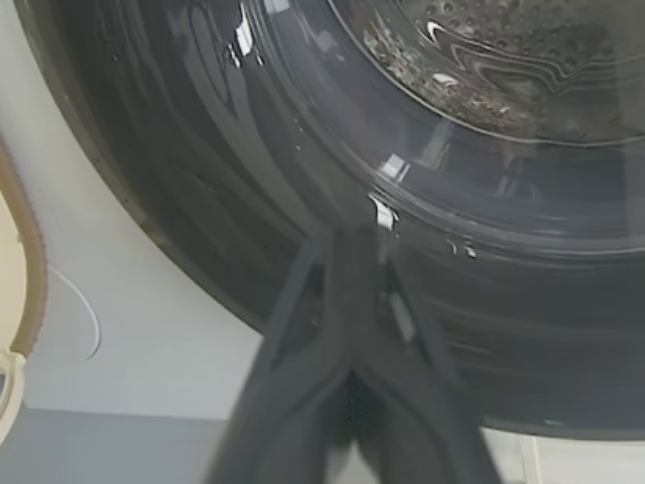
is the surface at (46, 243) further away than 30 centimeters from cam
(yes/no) Yes.
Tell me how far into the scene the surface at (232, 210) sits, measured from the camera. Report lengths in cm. 36.8
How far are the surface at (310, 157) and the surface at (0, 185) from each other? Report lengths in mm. 190
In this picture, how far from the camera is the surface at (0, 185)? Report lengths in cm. 44.1
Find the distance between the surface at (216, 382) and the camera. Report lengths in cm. 52.6
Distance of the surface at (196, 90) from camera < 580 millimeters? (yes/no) Yes.
